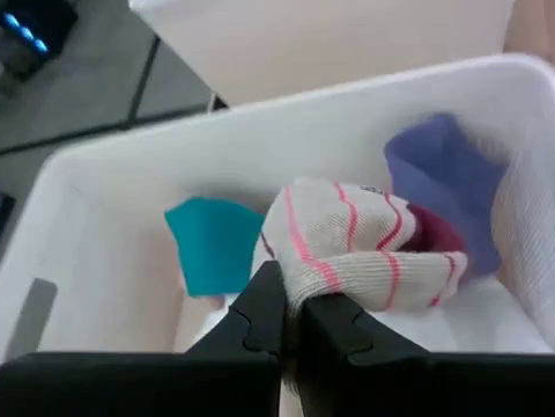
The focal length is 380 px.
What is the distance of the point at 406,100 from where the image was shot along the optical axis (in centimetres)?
22.1

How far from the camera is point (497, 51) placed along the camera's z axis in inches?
15.73

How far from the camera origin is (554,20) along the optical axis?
431 mm

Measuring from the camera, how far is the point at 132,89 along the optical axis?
2.40 meters

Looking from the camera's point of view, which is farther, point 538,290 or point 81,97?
point 81,97

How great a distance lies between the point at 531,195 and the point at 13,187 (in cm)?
306.4

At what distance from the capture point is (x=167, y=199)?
0.35 meters

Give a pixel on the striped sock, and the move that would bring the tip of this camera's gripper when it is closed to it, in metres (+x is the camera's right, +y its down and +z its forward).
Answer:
(310,287), offset (0.005, -0.003, -0.026)

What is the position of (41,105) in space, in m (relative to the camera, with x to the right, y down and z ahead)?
(-1.894, -0.821, 2.850)

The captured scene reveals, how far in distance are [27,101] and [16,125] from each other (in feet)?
0.82

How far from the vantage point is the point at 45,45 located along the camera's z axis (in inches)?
118.27

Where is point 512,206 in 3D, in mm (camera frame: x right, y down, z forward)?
(137, -1, 228)

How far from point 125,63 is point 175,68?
1.768ft

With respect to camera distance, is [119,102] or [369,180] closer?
[369,180]

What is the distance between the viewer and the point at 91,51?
2.88 m

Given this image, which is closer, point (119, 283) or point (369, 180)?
point (369, 180)

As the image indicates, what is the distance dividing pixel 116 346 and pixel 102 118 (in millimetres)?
2395

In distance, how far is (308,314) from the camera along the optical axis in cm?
7.6
